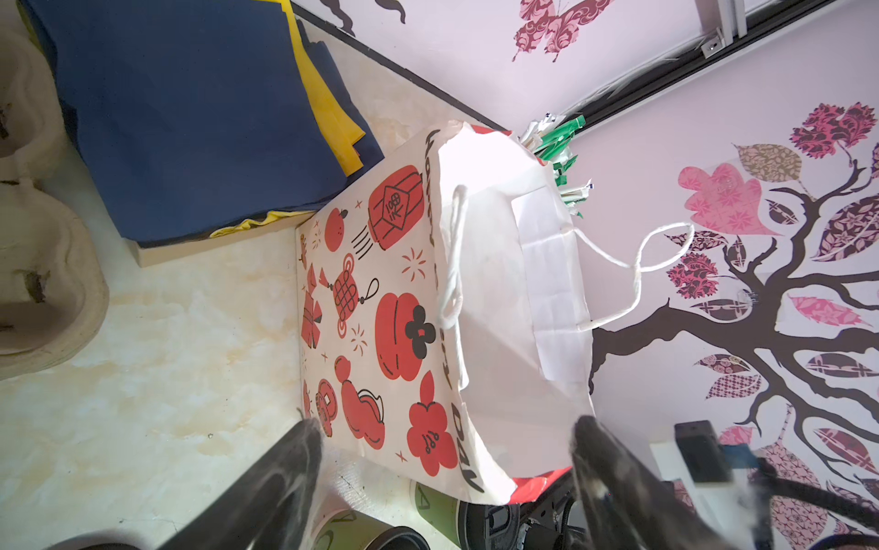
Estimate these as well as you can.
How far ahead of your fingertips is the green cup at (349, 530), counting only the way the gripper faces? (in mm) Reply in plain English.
Along the gripper's pointing direction, the green cup at (349, 530) lies ahead of the fingertips by 89 mm.
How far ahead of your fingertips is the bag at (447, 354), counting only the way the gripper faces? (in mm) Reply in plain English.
Along the gripper's pointing direction, the bag at (447, 354) lies ahead of the fingertips by 62 mm.
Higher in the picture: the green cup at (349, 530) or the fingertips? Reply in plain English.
The fingertips are higher in the picture.
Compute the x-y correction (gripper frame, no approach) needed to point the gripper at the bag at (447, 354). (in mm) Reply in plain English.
To line the gripper up with the bag at (447, 354) in its own frame, it should move 3 mm right and 25 mm down.
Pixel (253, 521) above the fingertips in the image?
No.
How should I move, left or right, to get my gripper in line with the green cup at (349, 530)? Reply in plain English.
For alignment with the green cup at (349, 530), the direction of travel is left.
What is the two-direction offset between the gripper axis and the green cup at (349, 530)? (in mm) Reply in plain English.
Aligning the claw with the green cup at (349, 530) in gripper coordinates takes 86 mm left and 246 mm down.
